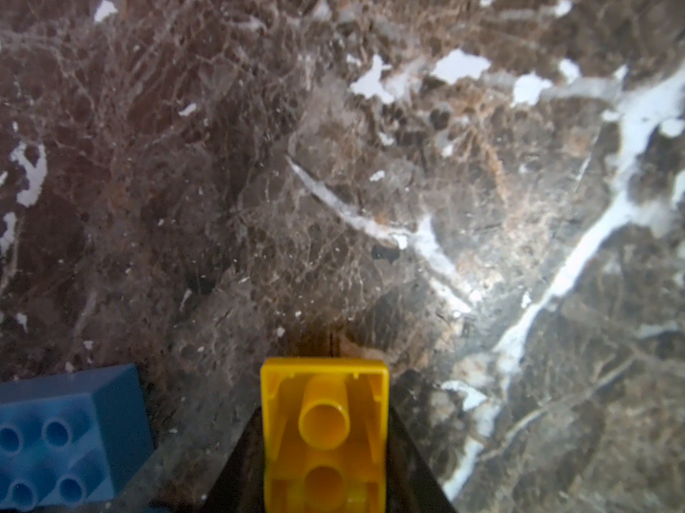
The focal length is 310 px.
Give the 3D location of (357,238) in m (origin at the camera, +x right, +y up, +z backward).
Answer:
(0.004, 0.006, -0.097)

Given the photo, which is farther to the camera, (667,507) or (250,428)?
(667,507)

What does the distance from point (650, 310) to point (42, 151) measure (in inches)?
7.78

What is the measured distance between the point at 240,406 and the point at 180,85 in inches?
3.98

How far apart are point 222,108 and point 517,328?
111 millimetres

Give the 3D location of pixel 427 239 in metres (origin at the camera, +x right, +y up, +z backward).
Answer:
(0.025, 0.005, -0.096)

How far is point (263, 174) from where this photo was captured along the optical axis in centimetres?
9.6

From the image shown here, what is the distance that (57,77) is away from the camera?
3.74 inches

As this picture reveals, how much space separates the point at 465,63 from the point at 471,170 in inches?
1.12

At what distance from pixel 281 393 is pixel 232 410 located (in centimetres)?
3.5

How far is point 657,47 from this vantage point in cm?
8.7

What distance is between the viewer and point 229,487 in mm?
65

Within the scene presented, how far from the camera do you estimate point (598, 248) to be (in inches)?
3.71

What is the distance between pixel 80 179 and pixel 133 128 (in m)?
0.025

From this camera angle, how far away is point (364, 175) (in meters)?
0.095

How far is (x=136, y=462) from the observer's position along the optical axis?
0.099m

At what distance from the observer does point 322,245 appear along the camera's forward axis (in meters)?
0.098

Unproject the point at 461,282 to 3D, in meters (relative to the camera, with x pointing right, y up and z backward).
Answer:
(0.036, -0.007, -0.097)

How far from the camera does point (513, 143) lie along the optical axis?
3.61 inches
